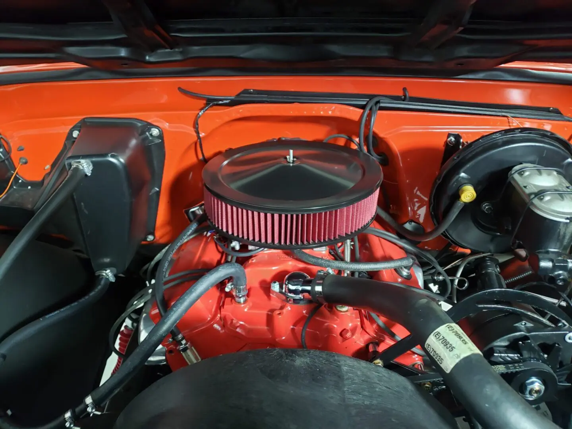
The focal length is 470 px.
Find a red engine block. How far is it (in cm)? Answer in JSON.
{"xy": [272, 310], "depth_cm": 98.8}
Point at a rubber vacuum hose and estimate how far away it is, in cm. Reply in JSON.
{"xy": [353, 265], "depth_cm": 95.3}
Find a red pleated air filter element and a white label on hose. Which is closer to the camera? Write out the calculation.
Red pleated air filter element: pixel (292, 193), depth ≈ 92.2 cm
White label on hose: pixel (449, 346), depth ≈ 66.8 cm
Depths: 66.8 < 92.2
Answer: white label on hose
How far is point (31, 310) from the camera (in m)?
0.961
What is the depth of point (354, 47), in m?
1.095
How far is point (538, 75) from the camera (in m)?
1.133
